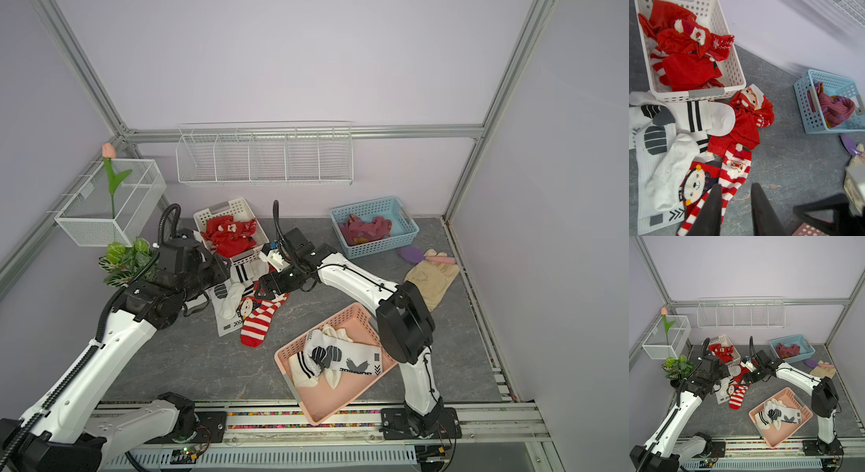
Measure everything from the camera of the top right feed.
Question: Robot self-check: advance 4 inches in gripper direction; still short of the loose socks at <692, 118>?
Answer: yes

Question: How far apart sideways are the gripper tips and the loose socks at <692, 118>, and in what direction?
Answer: left by 98 millimetres

